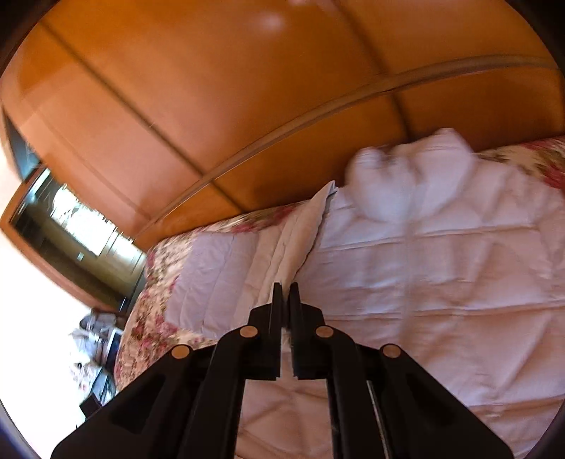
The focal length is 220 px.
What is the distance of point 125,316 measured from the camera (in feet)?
5.56

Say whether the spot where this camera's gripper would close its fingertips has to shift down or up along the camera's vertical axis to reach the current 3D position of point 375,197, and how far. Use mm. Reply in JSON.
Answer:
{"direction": "up", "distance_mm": 81}

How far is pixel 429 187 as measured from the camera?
0.620ft

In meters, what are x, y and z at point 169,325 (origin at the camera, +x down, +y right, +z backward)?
(0.224, -0.283, -0.463)

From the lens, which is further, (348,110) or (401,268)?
(348,110)

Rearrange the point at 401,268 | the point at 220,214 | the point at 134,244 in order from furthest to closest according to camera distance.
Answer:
1. the point at 134,244
2. the point at 220,214
3. the point at 401,268

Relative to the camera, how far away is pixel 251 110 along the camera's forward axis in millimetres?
291

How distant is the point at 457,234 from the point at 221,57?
0.36 m

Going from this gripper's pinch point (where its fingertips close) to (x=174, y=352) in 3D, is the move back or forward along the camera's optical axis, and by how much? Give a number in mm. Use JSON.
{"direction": "back", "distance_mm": 65}

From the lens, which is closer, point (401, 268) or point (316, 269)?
point (401, 268)

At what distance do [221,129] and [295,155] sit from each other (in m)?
0.14

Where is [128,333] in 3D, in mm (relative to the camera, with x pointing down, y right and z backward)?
(328, -518, -545)

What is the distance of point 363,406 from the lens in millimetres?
43

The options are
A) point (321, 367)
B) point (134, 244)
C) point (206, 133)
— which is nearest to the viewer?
point (321, 367)

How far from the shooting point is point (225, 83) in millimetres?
255

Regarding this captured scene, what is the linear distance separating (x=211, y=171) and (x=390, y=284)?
0.38 meters

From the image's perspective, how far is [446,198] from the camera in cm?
18.1

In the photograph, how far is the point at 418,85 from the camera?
0.621 ft

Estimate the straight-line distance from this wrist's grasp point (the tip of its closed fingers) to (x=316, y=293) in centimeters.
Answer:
13.0

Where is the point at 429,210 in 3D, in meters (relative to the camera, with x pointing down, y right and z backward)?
(-0.028, 0.157, -0.192)

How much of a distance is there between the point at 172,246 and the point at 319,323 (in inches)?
25.61

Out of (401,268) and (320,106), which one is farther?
(320,106)

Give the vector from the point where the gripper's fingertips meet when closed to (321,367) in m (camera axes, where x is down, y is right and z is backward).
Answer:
(0.010, 0.013, 0.063)

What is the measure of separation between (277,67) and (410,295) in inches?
12.31

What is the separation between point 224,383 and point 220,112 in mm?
356

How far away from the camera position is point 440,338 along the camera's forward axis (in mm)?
131

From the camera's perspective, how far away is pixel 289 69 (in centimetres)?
22.5
